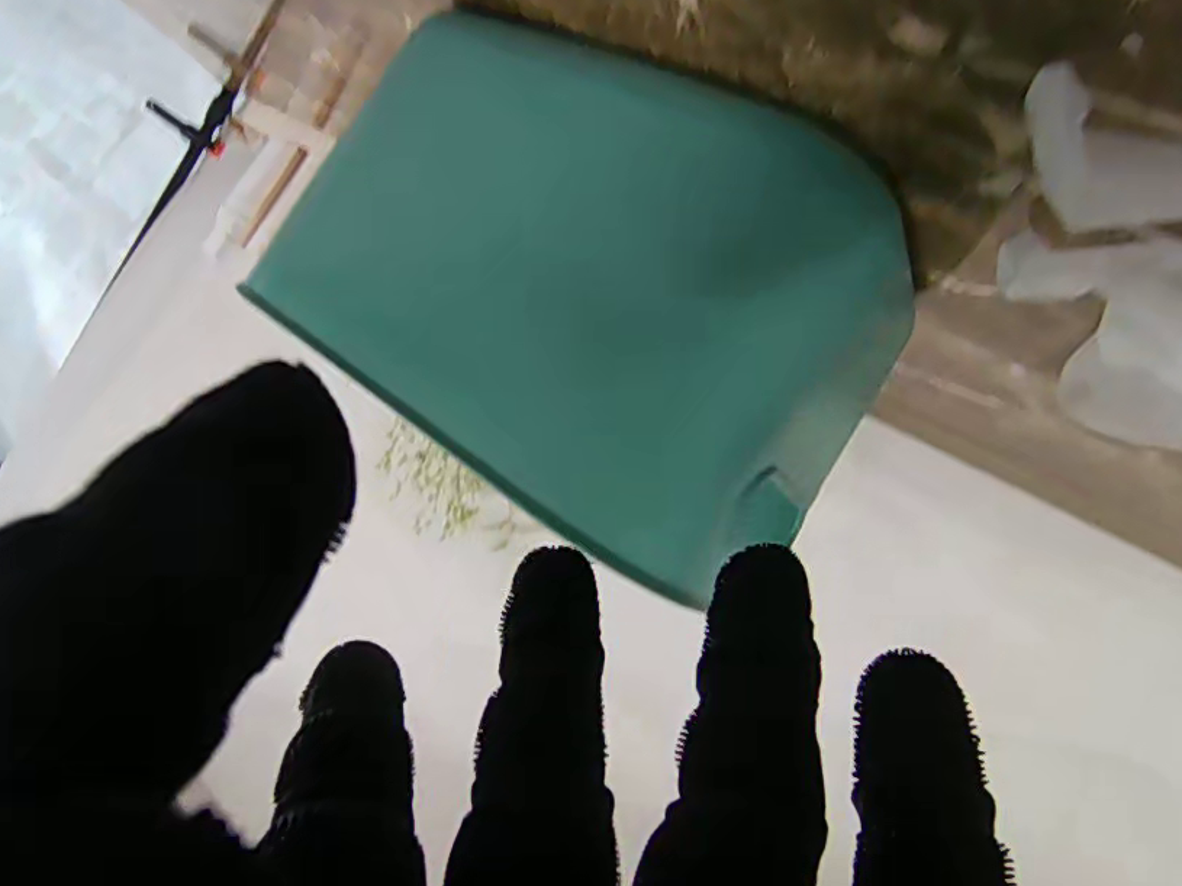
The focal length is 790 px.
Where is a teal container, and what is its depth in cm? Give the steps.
Position in the image: (589, 253)
Opposite edges: (478, 470), (730, 92)
Size in the image = √((730 - 478)² + (470 - 92)²) = 454 px
Physical size ≈ 14.0 cm
Distance from the camera = focal length · physical size / size in the image = 790 · 14.0 / 454 = 24.4 cm
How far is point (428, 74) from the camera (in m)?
0.306
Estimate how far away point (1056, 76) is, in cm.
16.7
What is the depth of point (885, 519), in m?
0.545
